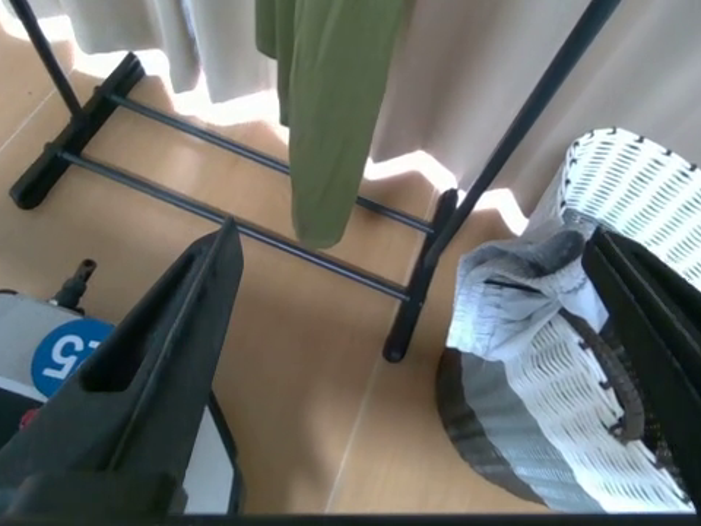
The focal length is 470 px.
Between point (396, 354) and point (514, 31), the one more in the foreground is point (514, 31).
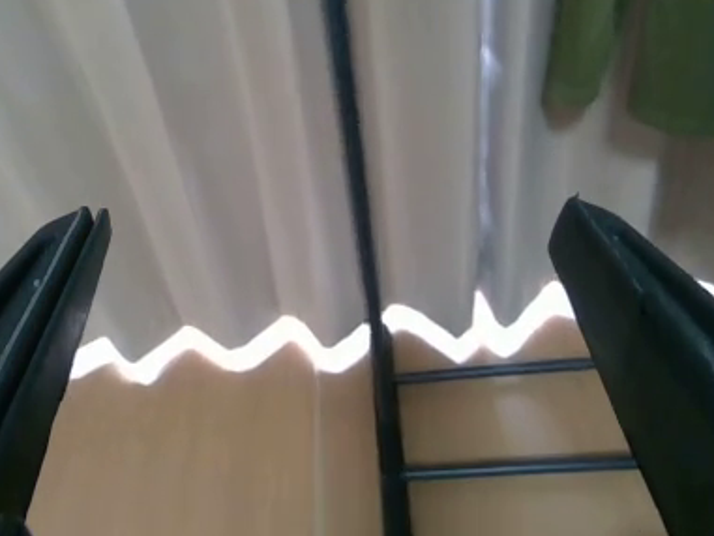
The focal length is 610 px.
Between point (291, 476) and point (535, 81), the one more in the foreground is point (535, 81).
